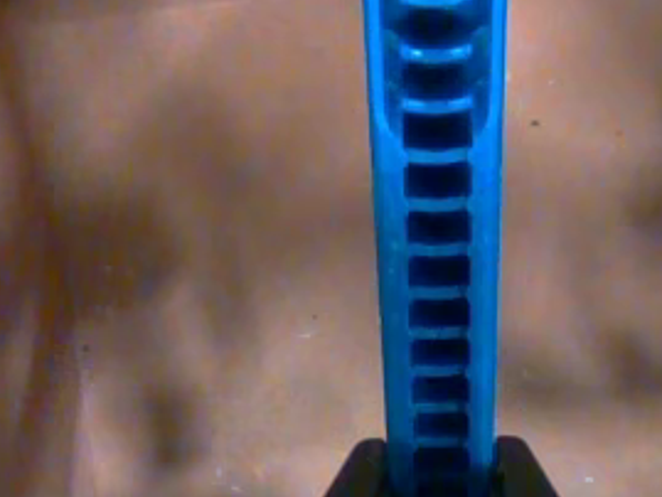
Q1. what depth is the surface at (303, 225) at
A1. 166 mm, roughly.

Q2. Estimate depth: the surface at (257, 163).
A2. 168 mm from the camera.

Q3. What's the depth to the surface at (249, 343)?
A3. Its depth is about 165 mm.

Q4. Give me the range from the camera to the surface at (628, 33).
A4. It's roughly 167 mm from the lens.

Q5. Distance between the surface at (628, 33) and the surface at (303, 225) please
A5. About 82 mm apart.

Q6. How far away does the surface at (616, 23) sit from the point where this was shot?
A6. Around 167 mm.

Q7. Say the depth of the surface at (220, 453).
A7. I'd estimate 164 mm.

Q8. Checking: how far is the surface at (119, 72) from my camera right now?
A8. The depth is 170 mm.

